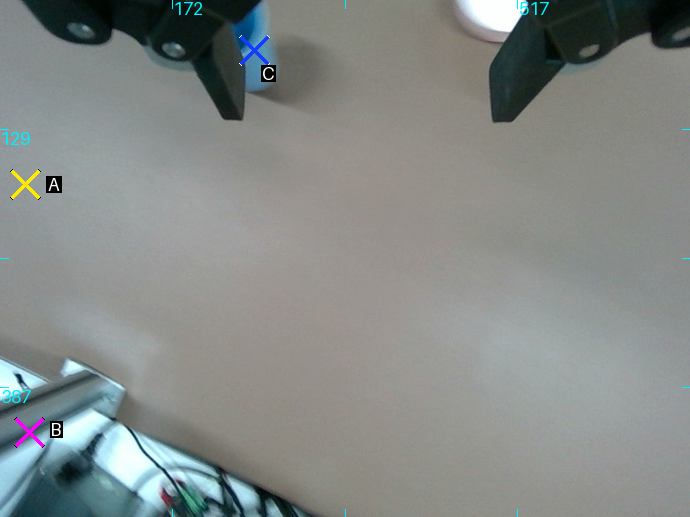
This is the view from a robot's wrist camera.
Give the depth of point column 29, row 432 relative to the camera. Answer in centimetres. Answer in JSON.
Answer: {"answer_cm": 34.5}
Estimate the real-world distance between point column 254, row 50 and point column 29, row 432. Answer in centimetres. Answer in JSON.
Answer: {"answer_cm": 39.2}
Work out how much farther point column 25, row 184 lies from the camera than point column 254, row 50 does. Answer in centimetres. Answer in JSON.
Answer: {"answer_cm": 11.0}
